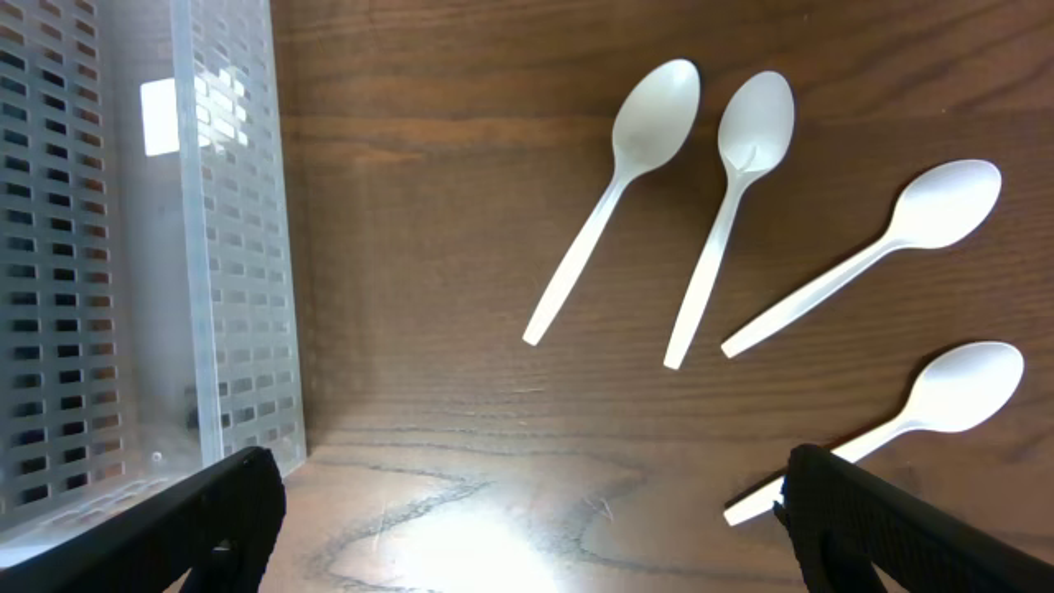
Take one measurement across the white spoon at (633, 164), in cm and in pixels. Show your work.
Real size: about 13.8 cm
Edges: (566, 299), (685, 60)
Size in pixels = sqrt((685 - 566)^2 + (299 - 60)^2) = 267 px
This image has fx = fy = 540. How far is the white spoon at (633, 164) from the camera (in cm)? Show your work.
Distance = focal length * real size / size in pixels = 540 * 13.8 / 267 = 27.9 cm
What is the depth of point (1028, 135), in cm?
27.2
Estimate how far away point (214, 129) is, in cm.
24.1
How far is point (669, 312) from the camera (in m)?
0.284
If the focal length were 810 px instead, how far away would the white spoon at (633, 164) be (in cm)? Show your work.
Distance = focal length * real size / size in pixels = 810 * 13.8 / 267 = 41.9 cm
